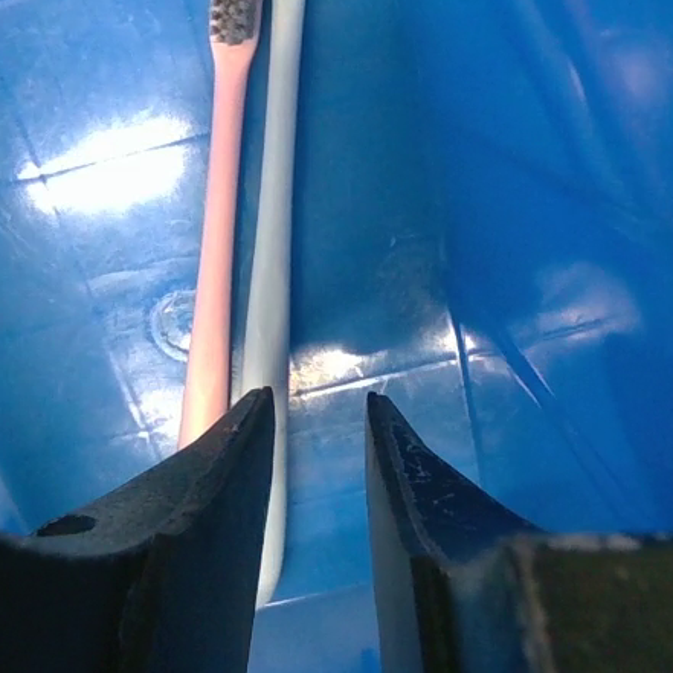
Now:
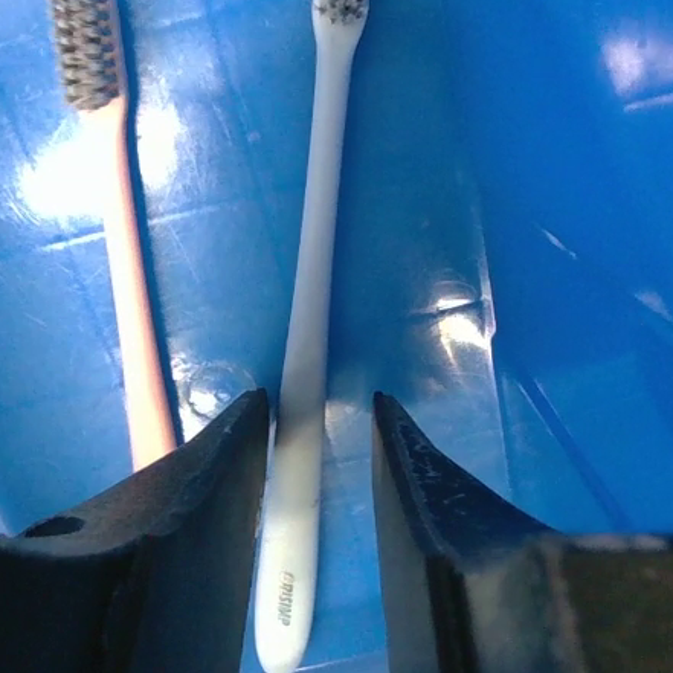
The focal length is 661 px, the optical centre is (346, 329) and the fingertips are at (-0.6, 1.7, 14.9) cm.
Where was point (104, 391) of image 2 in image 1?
[81, 321]
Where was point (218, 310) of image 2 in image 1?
[186, 242]
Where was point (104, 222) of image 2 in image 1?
[81, 157]
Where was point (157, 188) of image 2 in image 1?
[135, 125]
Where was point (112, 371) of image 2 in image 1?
[88, 302]
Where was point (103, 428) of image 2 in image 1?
[80, 356]
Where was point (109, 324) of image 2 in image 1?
[84, 256]
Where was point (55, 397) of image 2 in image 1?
[36, 327]
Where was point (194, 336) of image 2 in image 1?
[164, 267]
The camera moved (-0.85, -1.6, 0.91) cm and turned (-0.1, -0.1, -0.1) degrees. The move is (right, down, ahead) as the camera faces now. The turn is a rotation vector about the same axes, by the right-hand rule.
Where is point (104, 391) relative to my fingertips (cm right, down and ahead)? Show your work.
In image 1: (81, 321)
Lens distortion: small
With the camera's turn undone = (81, 321) rotated by (0.1, 0.1, 0.1) degrees = (82, 319)
Shift in y = 319 − 391 = -72 px
Pixels from centre = 319 − 329 = -10 px
Depth = (focal length × move down − pixels from centre × move ahead) ÷ shift = (661 × (-1.6) − (-10) × 0.91) ÷ (-72) = (-1057.6 − (-9.1)) ÷ (-72) = -1048.5 ÷ (-72) = 14.6 cm
Right of the camera = (x − centre x) × depth ÷ focal length = (104 − 346) × 14.6 ÷ 661 = -5.3 cm
Down from the camera = (y − centre y) × depth ÷ focal length = (391 − 329) × 14.6 ÷ 661 = 1.4 cm
Offset = (right, down, depth) − fingertips = (-5.3, 1.4, 14.6) − (-0.6, 1.7, 14.9) = (-4.7, -0.3, -0.3) cm
If I closed now, would that point be between the fingertips? maybe
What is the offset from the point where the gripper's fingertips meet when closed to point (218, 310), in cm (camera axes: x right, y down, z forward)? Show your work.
In image 1: (186, 242)
Lens distortion: small
With the camera's turn undone = (186, 242) rotated by (0.1, 0.1, 0.1) degrees = (187, 241)
Shift in y = 241 − 310 = -69 px
Pixels from centre = 241 − 329 = -88 px
Depth = (focal length × move down − pixels from centre × move ahead) ÷ shift = (661 × (-1.6) − (-88) × 0.91) ÷ (-69) = (-1057.6 − (-80.08)) ÷ (-69) = -977.52 ÷ (-69) = 14.2 cm
Right of the camera = (x − centre x) × depth ÷ focal length = (218 − 346) × 14.2 ÷ 661 = -2.7 cm
Down from the camera = (y − centre y) × depth ÷ focal length = (310 − 329) × 14.2 ÷ 661 = -0.4 cm
Offset = (right, down, depth) − fingertips = (-2.7, -0.4, 14.2) − (-0.6, 1.7, 14.9) = (-2.1, -2.1, -0.7) cm
If I closed now, would that point be between the fingertips? no
